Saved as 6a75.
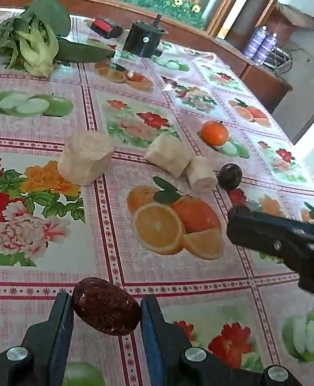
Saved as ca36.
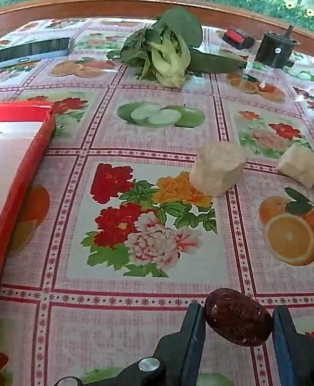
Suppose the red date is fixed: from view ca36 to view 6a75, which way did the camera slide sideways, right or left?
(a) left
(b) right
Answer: (b)
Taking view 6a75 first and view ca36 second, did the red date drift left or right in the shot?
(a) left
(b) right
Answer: (b)
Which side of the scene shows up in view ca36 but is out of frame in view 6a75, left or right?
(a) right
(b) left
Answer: (b)
